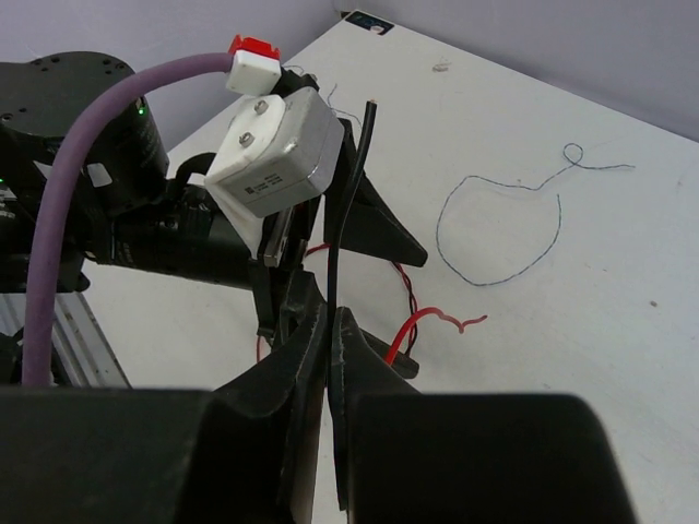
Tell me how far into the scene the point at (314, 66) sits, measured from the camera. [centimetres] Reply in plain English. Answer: Its depth is about 78 cm.
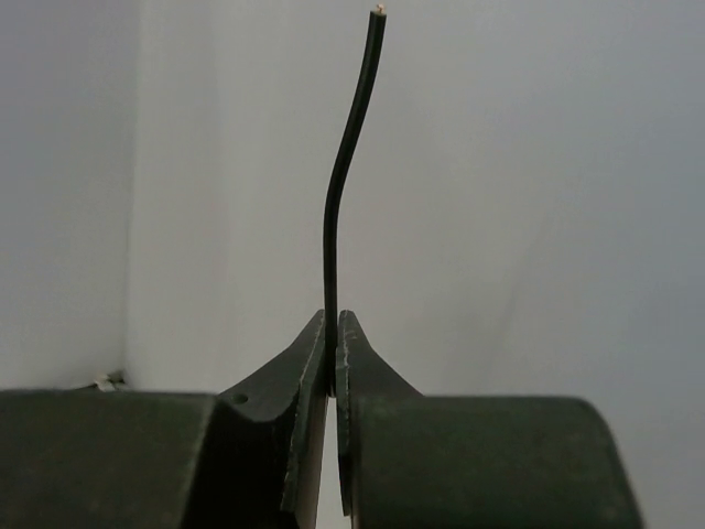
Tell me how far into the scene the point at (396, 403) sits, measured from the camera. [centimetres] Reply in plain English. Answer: Its depth is about 4 cm.
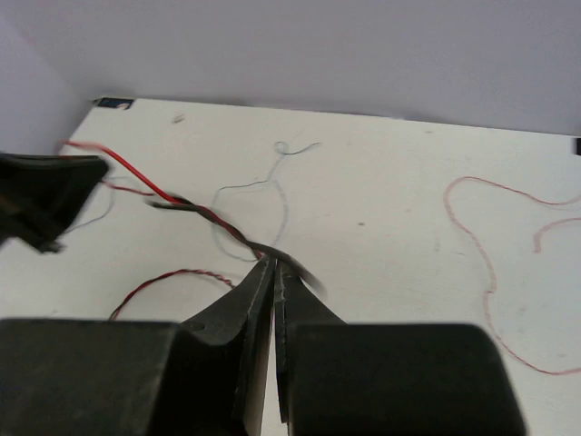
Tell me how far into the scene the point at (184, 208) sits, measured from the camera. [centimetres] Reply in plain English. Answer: Its depth is about 62 cm.
